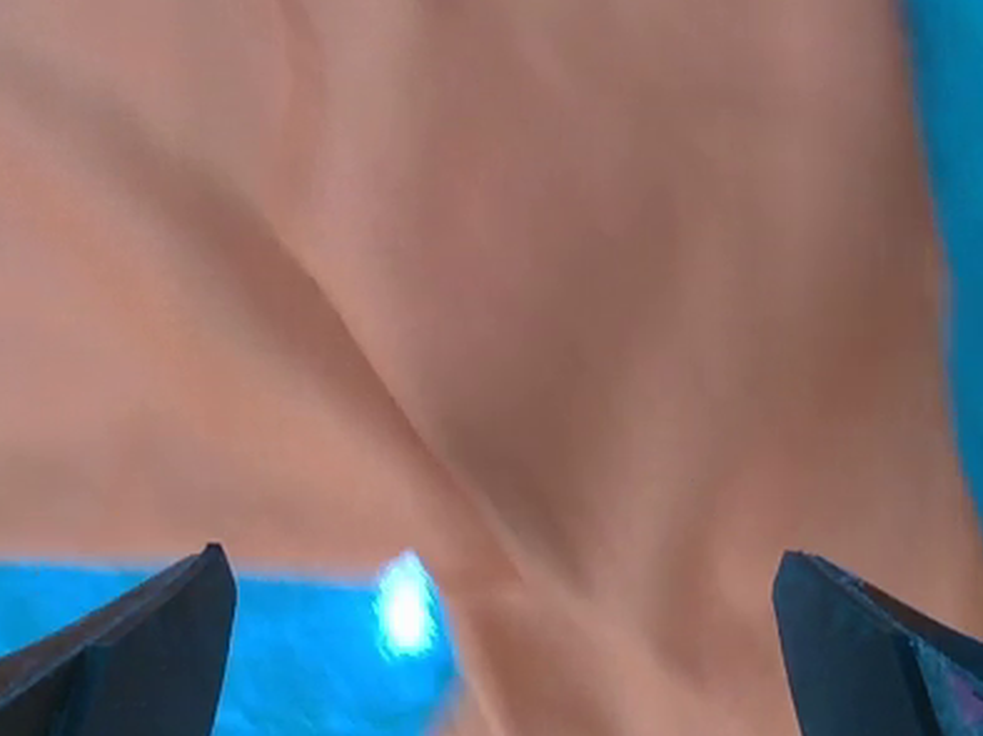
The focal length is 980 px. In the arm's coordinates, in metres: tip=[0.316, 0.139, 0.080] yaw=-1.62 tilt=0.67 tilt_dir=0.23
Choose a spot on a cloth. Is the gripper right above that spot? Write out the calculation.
Cloth: at (328, 205)
Where the gripper would land: (570, 467)
Error right in the picture ≈ -0.052 m
Error up in the picture ≈ 0.056 m
Picture right, in the arm's axes = (cos(yaw), sin(yaw)) = (cos(-1.62), sin(-1.62)) = (-0.049, -0.999)
Picture up, in the arm's axes = (-sin(yaw), cos(yaw)) = (0.999, -0.049)
Move = error right × picture right + error up × picture up = -0.052 × (-0.049, -0.999) + 0.056 × (0.999, -0.049) = (0.058, 0.049) m
Goal = tip + move = (0.316, 0.139) + (0.058, 0.049) = (0.374, 0.188) m
Distance to move = √(0.058² + 0.049²) = 0.076 m
Lined up (within 0.02 m)? 0.076 ≥ 0.02, so no
